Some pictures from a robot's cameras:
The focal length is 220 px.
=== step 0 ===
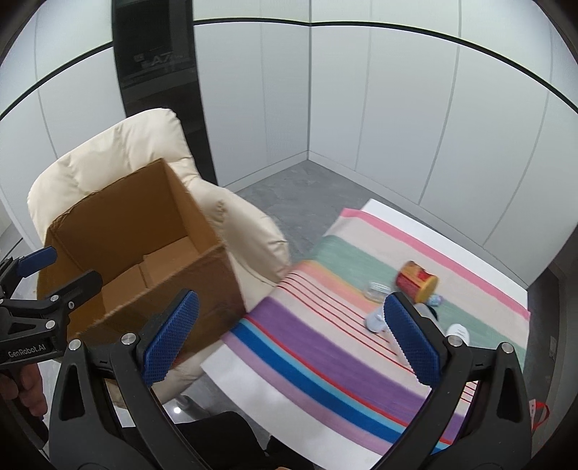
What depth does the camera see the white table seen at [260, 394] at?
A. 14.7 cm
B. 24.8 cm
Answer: B. 24.8 cm
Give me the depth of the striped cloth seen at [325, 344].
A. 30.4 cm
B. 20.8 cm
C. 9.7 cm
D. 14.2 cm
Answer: A. 30.4 cm
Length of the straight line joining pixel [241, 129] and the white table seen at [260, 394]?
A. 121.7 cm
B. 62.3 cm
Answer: A. 121.7 cm
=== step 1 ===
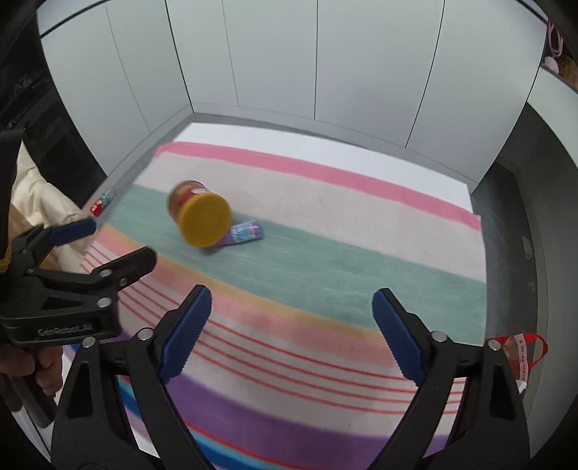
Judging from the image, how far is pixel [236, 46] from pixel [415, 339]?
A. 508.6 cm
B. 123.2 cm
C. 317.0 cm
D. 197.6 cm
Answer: B. 123.2 cm
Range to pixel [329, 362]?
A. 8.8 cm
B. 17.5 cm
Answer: B. 17.5 cm
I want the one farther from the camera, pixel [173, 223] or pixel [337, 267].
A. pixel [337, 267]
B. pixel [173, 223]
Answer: B. pixel [173, 223]
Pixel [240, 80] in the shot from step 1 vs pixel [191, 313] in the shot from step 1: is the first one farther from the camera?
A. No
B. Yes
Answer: B. Yes
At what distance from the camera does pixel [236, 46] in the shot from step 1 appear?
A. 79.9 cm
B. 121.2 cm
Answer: A. 79.9 cm
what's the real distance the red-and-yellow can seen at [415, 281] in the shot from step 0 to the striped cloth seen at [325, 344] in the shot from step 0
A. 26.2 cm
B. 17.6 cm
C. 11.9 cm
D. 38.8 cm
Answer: B. 17.6 cm
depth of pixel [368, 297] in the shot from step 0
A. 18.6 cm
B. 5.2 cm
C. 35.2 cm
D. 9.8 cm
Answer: C. 35.2 cm
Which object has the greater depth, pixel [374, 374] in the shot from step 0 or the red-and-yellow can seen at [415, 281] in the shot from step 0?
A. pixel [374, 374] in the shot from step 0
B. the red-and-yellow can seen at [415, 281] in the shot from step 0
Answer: B. the red-and-yellow can seen at [415, 281] in the shot from step 0
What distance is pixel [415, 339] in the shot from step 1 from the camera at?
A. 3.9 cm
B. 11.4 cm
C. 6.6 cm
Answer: C. 6.6 cm
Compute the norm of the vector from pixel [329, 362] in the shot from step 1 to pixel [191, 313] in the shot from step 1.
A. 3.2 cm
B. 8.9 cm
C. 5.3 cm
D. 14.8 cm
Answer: D. 14.8 cm
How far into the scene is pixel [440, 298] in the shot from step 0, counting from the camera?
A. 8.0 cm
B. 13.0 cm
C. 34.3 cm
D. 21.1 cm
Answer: C. 34.3 cm
